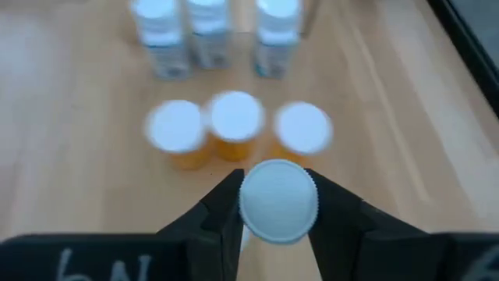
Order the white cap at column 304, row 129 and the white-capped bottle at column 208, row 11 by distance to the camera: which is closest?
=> white cap
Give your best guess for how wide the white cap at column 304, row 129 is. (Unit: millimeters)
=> 48
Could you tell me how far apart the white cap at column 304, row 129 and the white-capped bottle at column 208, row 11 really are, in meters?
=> 0.143
